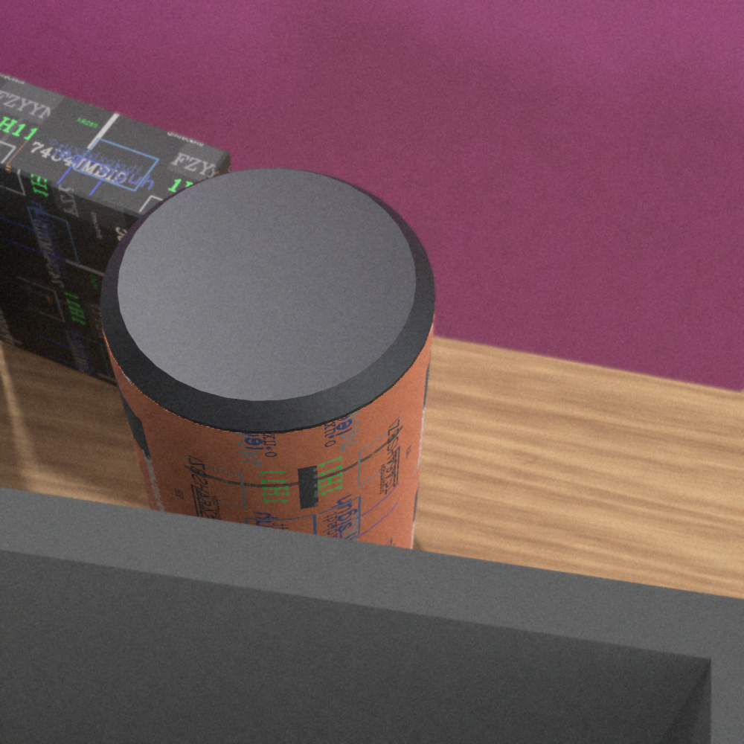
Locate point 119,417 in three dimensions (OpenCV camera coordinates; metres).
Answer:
(-0.074, 0.013, 0.370)

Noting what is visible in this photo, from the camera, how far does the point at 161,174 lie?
307mm

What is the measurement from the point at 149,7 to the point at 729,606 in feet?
1.713

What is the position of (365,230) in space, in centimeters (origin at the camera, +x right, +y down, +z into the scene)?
(-0.1, -2.8, 25.2)

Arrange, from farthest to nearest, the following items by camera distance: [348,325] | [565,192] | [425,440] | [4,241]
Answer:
[565,192], [425,440], [4,241], [348,325]

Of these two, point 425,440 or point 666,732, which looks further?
point 425,440

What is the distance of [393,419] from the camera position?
0.809 feet

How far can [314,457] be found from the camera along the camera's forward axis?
0.784ft

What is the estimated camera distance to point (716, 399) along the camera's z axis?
37.7cm

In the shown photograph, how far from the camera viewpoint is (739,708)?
0.147 meters

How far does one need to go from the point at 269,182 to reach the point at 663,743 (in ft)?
0.455

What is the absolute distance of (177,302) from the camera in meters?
0.240

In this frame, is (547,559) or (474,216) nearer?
(547,559)

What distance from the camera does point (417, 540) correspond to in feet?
1.142

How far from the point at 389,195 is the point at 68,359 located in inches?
13.21

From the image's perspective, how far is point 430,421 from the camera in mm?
371

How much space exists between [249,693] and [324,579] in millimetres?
39
